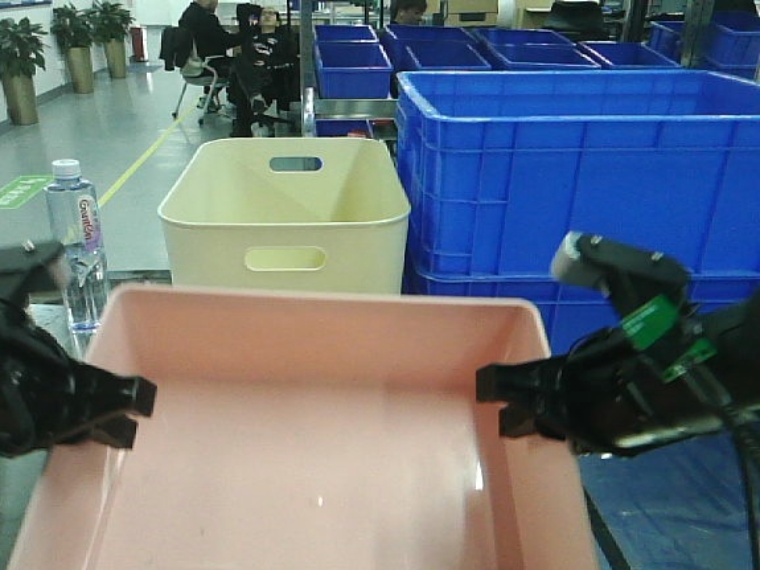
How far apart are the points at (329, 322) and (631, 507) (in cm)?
34.0
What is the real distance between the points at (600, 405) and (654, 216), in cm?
35.5
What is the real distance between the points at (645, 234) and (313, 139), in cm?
47.3
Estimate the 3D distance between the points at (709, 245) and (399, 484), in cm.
41.5
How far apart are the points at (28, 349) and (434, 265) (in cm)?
41.0
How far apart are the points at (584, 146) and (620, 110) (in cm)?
33.5
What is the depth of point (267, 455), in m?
0.51
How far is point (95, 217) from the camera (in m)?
0.84
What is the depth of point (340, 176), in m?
0.95
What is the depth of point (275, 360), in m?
0.55
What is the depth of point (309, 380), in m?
0.56
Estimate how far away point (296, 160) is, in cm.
94.0
